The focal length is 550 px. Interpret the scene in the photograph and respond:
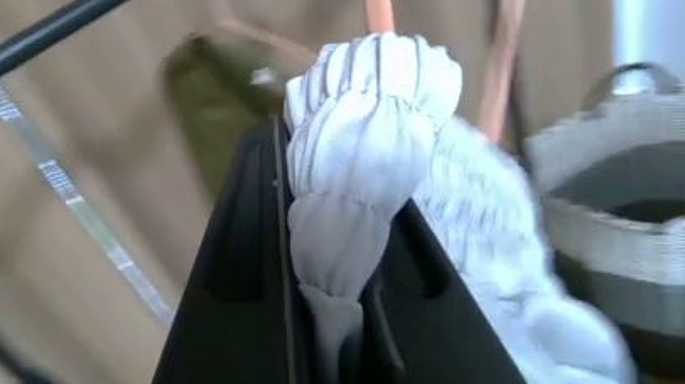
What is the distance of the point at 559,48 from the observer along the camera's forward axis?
1288mm

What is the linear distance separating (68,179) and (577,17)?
1157 mm

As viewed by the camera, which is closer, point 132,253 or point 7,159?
point 7,159

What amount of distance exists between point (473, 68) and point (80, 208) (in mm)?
795

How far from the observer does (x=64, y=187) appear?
2.081 ft

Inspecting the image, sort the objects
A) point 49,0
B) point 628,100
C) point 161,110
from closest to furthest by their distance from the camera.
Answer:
1. point 49,0
2. point 161,110
3. point 628,100

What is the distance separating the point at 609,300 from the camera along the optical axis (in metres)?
0.991

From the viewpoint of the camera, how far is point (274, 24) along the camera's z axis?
2.548 feet

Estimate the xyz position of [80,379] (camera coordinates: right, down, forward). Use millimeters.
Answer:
(-385, 279, 775)

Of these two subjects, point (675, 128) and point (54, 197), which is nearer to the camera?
point (54, 197)

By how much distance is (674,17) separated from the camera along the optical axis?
146.1cm

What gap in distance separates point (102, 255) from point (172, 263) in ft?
0.379

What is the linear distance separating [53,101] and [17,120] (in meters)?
0.046

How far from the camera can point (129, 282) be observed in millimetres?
750

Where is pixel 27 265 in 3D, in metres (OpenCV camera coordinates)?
(-0.397, 0.095, 0.651)

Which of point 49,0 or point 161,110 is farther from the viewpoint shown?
point 161,110

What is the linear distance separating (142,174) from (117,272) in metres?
0.144

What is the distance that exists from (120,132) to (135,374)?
0.402 meters

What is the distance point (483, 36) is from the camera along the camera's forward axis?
3.620 ft

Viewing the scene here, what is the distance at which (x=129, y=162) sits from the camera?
2.265 ft

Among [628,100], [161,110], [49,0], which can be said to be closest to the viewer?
[49,0]

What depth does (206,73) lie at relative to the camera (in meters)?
0.473

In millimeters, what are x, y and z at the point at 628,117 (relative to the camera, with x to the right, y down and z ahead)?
(503, -136, 1039)
